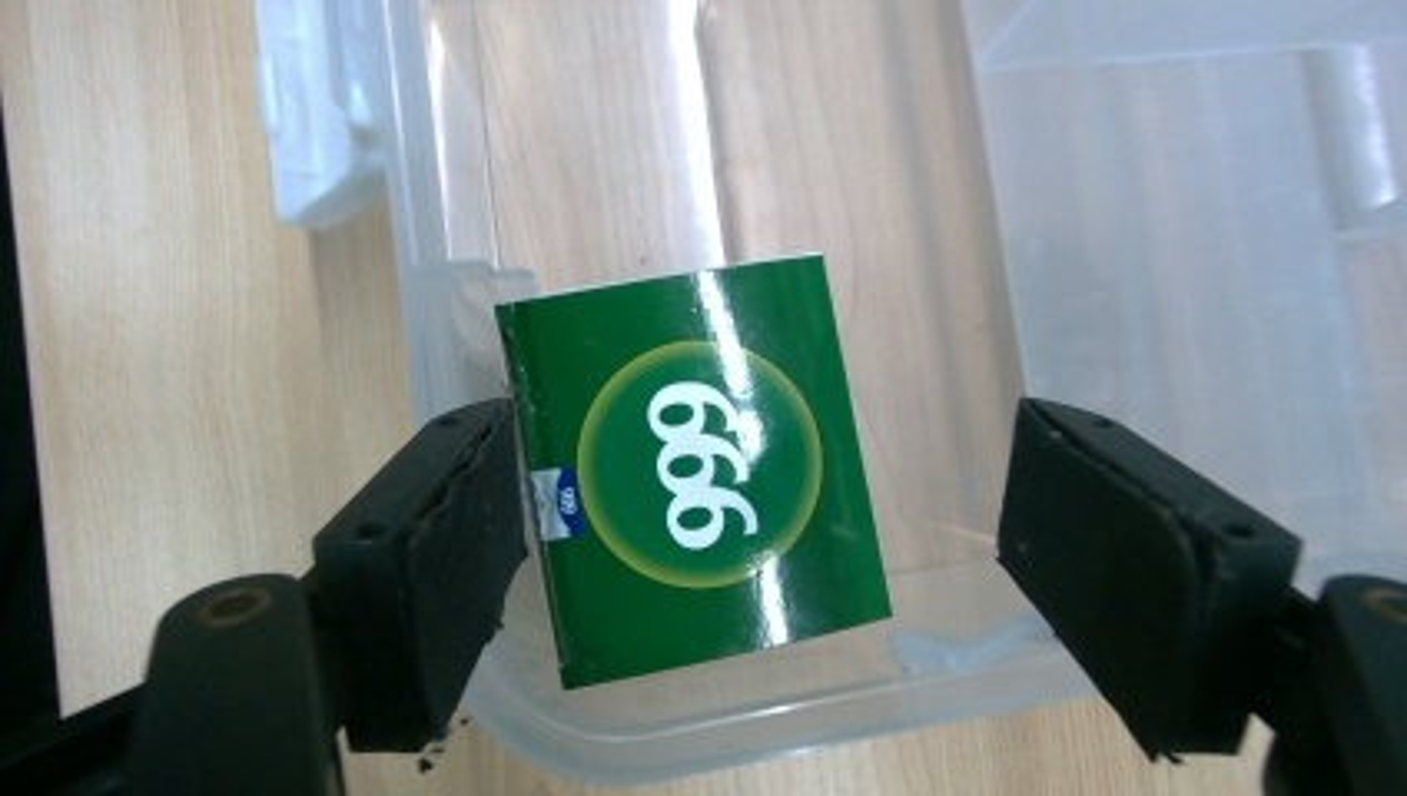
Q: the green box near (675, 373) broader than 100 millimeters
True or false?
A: false
